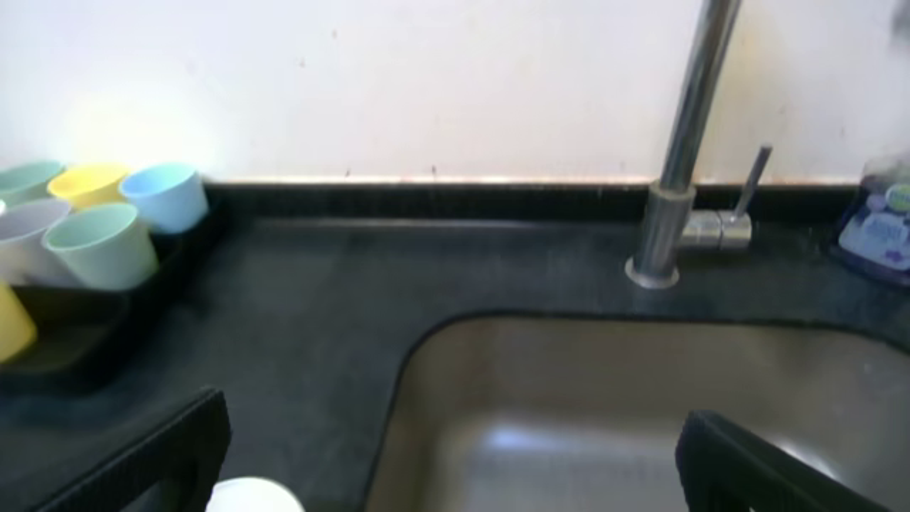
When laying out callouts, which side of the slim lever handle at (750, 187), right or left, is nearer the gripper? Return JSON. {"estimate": "left"}
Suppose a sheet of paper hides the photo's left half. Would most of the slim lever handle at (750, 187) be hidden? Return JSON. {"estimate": "no"}
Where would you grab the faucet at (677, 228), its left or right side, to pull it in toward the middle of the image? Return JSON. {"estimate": "left"}
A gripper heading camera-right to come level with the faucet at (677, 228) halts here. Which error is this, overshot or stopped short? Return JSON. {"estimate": "stopped short"}
